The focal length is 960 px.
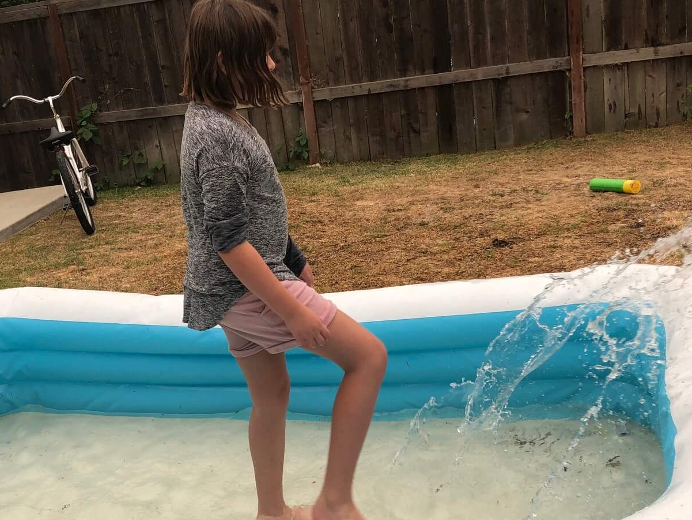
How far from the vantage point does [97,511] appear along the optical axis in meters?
3.35

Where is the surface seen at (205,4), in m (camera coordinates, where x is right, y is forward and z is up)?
(-0.34, 2.33, 0.61)

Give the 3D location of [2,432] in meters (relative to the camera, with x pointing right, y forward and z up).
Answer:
(-1.48, 4.02, -0.74)

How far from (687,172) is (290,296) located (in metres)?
5.26

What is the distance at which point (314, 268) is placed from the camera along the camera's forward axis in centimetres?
563

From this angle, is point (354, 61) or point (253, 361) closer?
point (253, 361)

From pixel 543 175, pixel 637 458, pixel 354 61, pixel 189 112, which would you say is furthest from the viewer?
pixel 354 61

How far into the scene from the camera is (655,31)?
27.6 feet

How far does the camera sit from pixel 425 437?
3627 mm

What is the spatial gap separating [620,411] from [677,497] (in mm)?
1455

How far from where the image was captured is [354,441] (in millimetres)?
2567

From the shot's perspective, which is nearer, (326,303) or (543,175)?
(326,303)

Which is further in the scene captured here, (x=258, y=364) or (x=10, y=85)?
(x=10, y=85)

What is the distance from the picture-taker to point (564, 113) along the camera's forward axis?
873 centimetres

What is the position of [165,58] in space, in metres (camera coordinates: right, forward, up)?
(-1.70, 9.00, 1.88)

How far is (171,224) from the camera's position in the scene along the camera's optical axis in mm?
7416

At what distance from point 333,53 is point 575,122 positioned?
2.22 metres

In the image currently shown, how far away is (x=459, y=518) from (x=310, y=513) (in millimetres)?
509

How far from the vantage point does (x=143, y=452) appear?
377cm

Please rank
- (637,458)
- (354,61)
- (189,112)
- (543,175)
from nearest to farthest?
1. (189,112)
2. (637,458)
3. (543,175)
4. (354,61)

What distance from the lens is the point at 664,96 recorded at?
337 inches

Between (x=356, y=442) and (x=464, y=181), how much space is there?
5.23m

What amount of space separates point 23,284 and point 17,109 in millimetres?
3936
